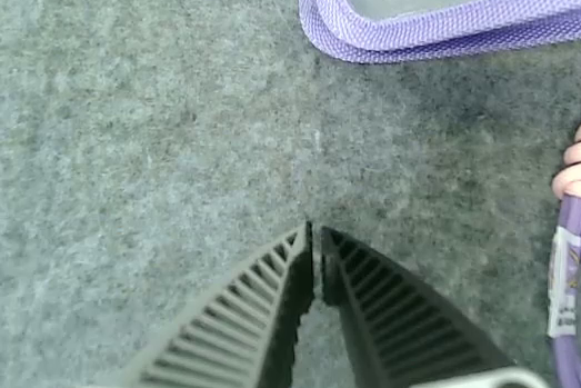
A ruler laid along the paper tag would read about 31 mm.
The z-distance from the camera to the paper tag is 150 mm.
